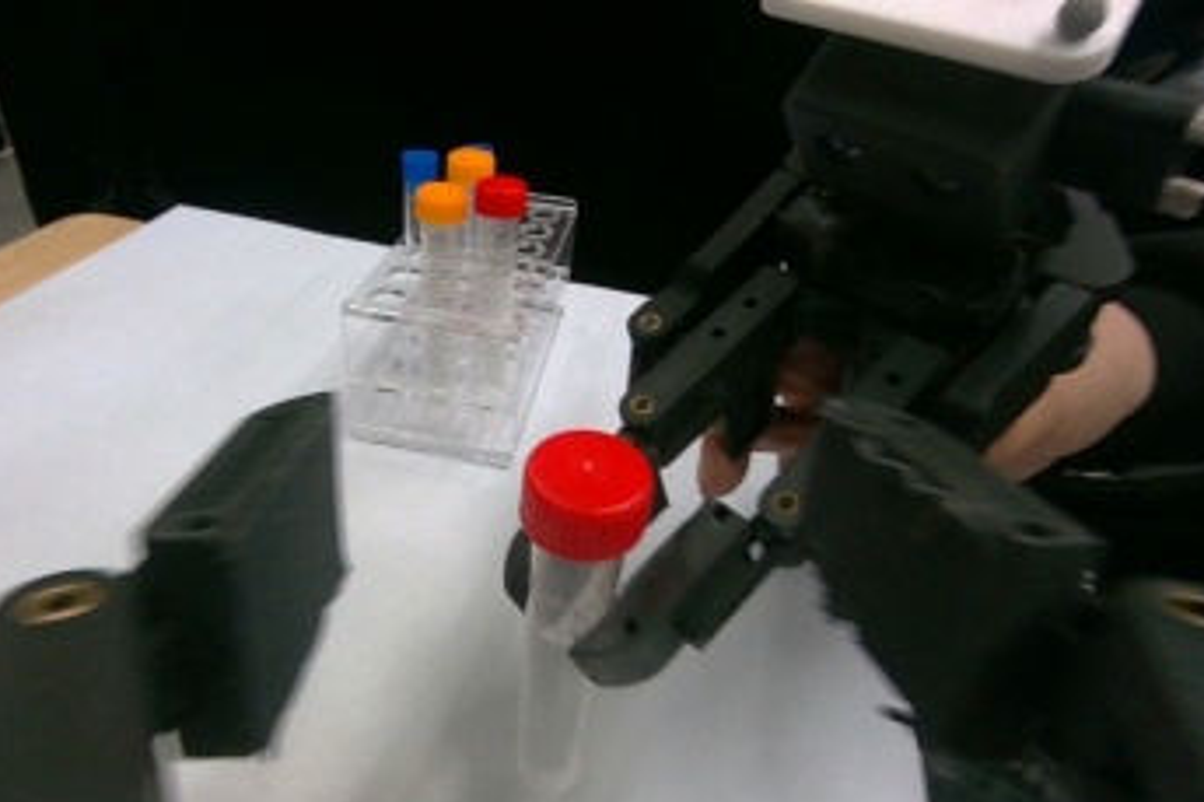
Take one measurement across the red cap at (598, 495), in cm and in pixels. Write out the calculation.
Physical span ≈ 2.4 cm
Edge pixels: (523, 495), (652, 495)
Span in the image = 652 − 523 = 129 px
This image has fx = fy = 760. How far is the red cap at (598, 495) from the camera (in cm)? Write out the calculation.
Distance from the camera = focal length × physical span ÷ span in the image = 760 × 2.4 ÷ 129 = 14.1 cm
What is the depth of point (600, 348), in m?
0.448
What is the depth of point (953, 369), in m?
0.150
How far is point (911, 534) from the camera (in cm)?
7.7
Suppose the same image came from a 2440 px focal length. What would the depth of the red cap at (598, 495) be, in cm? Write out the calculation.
Distance from the camera = focal length × physical span ÷ span in the image = 2440 × 2.4 ÷ 129 = 45.4 cm
